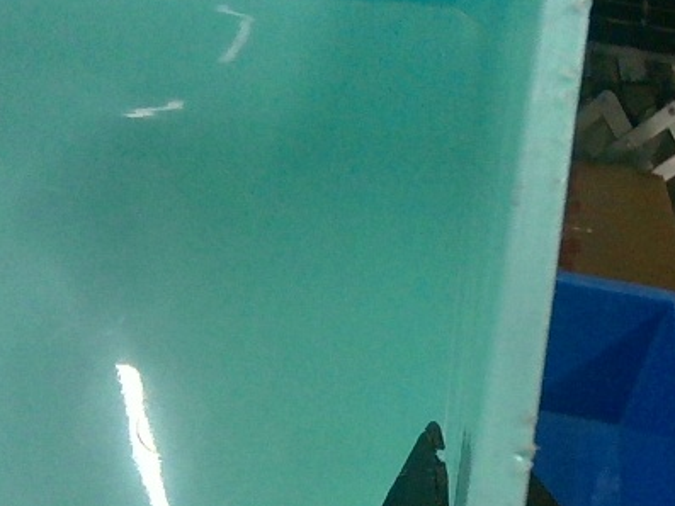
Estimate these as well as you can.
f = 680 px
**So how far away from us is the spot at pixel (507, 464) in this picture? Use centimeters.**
around 6.7 centimeters

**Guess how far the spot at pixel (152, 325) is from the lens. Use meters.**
around 0.166 meters

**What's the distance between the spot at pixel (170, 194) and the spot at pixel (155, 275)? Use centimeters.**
around 2.1 centimeters

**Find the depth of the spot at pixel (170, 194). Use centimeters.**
around 17.3 centimeters

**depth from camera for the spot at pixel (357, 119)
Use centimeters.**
around 16.5 centimeters

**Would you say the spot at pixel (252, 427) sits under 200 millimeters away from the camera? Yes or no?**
yes

